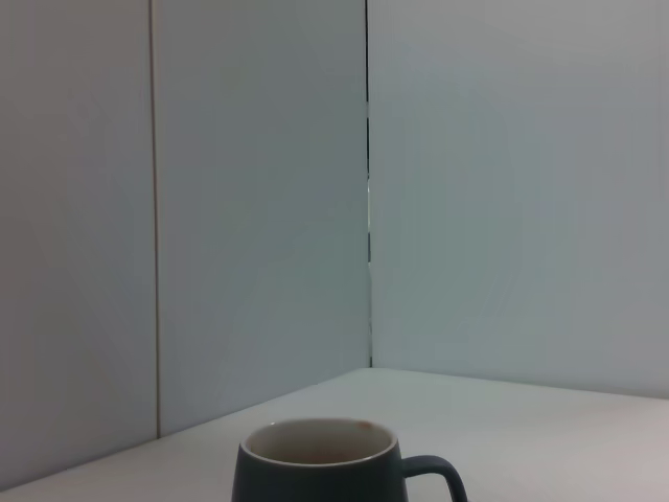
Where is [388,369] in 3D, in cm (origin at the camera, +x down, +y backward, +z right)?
(16.8, -92.0, 8.8)

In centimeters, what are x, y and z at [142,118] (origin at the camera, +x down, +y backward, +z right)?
(-12.4, -58.6, -16.9)

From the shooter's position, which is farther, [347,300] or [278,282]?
[347,300]

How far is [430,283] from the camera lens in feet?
2.904

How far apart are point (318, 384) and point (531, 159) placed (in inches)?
15.54

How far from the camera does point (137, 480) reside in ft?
1.673

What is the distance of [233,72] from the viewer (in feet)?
2.244

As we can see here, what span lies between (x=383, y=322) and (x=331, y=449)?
0.581 meters

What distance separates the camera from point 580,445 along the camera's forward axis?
22.55 inches

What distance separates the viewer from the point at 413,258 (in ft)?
2.942

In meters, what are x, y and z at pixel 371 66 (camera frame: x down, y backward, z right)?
(-0.269, -0.916, 0.063)

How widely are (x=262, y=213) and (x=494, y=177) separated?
31.2cm

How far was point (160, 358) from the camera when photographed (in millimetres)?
611

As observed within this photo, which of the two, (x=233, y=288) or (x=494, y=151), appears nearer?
(x=233, y=288)

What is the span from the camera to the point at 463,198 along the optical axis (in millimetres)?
853

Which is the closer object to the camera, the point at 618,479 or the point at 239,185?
the point at 618,479

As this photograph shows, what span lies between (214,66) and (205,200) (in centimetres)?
13.9

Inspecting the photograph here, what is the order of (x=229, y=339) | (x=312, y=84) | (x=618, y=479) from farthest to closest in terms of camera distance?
(x=312, y=84)
(x=229, y=339)
(x=618, y=479)

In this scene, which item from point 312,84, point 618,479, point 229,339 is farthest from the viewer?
point 312,84

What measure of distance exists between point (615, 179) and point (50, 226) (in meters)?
0.611

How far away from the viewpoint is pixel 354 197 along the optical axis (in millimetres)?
890

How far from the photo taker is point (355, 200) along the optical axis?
89.3cm

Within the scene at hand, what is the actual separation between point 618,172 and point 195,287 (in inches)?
19.76
